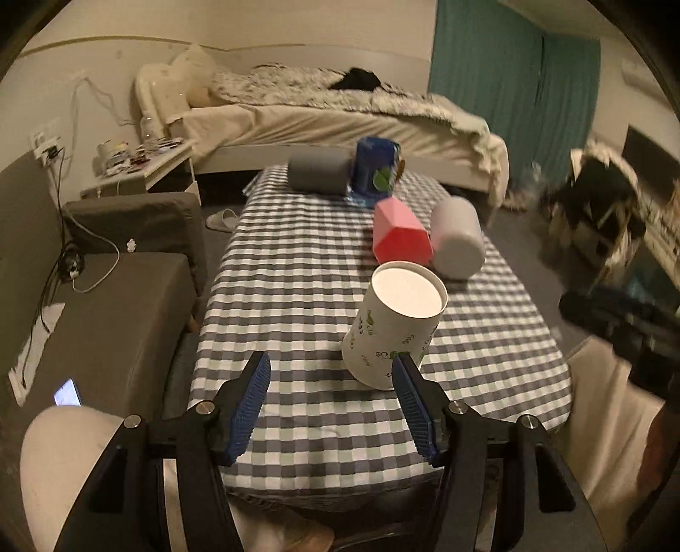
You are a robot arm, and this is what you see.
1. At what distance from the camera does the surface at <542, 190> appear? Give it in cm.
approximately 177.3 cm
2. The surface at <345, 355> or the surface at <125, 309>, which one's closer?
the surface at <345, 355>
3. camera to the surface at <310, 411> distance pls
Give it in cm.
approximately 17.7 cm
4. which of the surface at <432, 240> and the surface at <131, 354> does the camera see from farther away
the surface at <131, 354>
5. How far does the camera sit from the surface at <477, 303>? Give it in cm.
approximately 26.7 cm
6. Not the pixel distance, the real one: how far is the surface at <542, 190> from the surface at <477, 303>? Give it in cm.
approximately 260.2 cm
